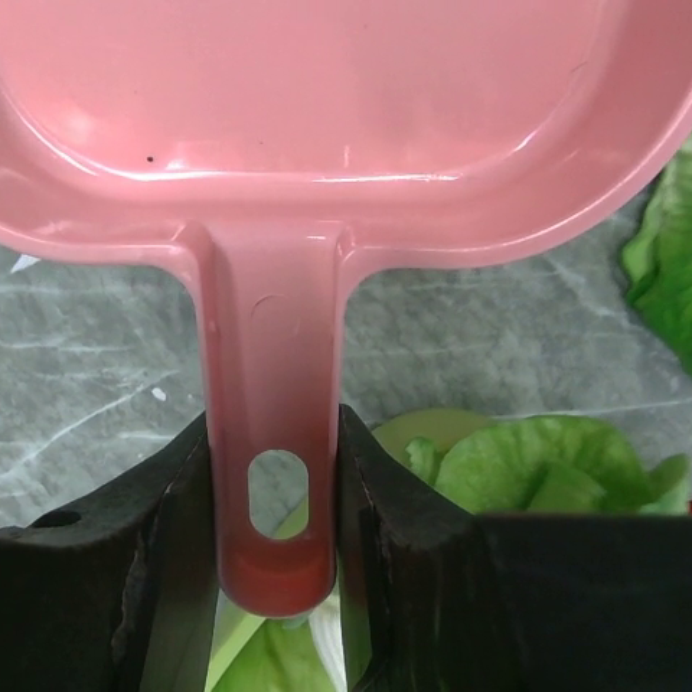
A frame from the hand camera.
The real width of the handle at pixel column 268, row 302 is roughly 1.0 inches.
The 3D distance between the pink dustpan at pixel column 276, row 152 and the handle at pixel column 268, row 302 comes to 1.4 inches.
